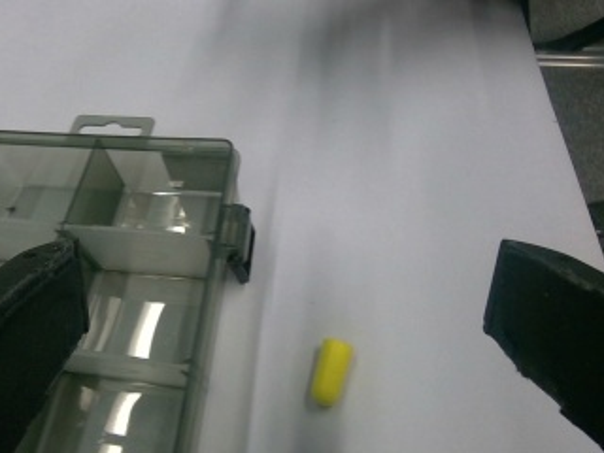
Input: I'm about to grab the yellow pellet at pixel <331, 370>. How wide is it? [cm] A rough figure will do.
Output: 1 centimeter
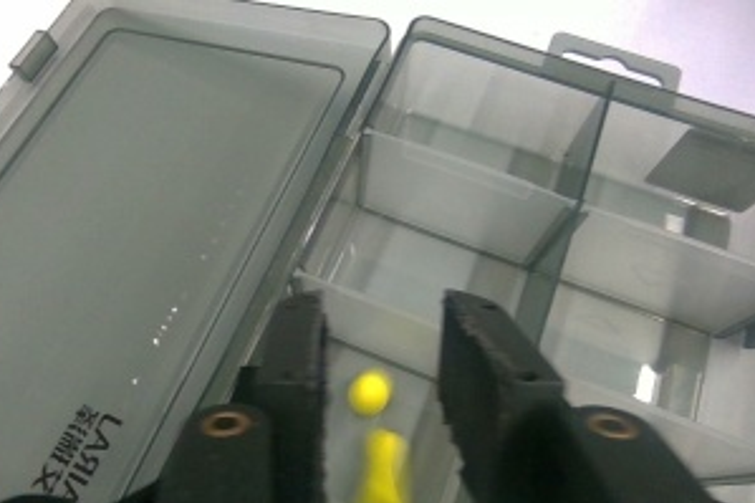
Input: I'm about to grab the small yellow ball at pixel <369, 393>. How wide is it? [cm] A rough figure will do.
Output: 1 centimeter
